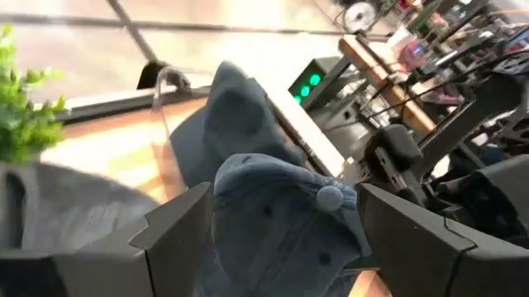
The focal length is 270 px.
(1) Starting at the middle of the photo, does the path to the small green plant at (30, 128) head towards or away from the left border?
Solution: Towards.
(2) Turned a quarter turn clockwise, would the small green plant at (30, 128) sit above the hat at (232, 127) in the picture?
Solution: Yes.
